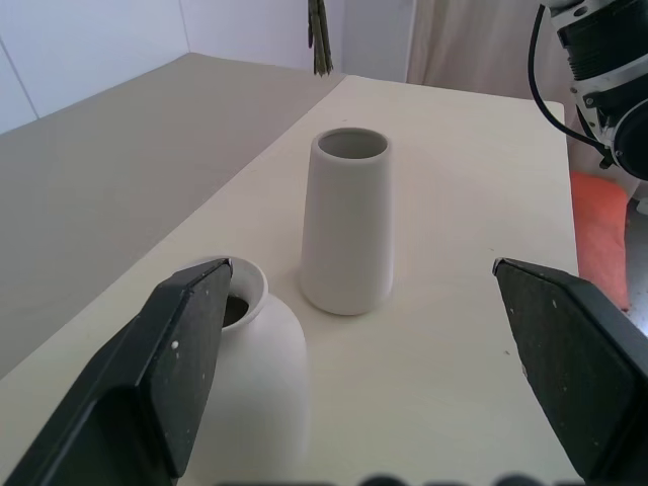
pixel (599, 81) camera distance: 292 mm
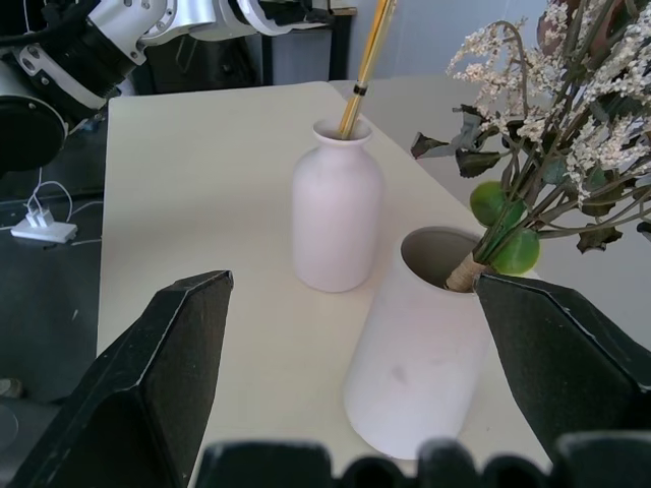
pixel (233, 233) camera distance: 419 mm
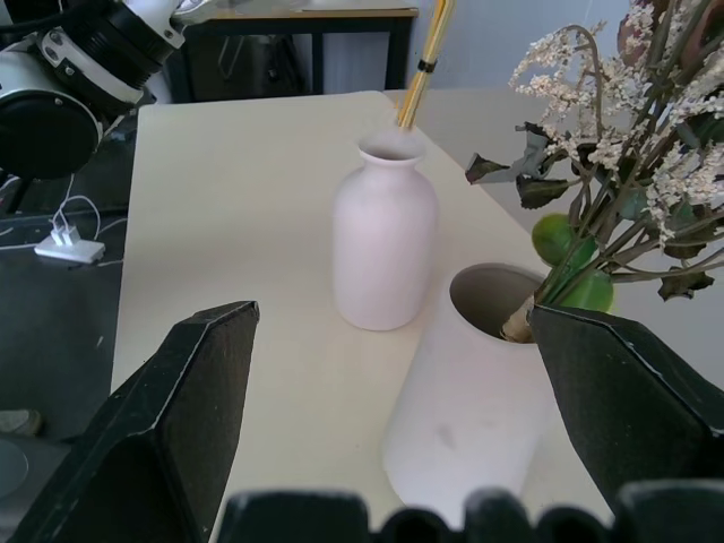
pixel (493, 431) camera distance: 196 mm
